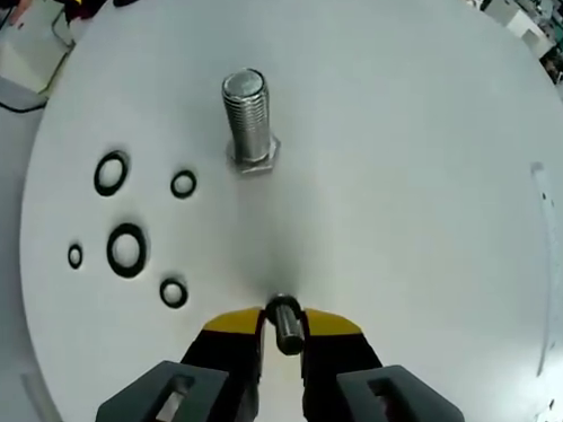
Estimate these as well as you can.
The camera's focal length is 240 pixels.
Measured from the camera, the small bolt near (284, 327) is 9cm away.
Measured from the camera, the large bolt near (247, 119) is 10cm away.
The breadth of the large bolt near (247, 119) is about 2cm.
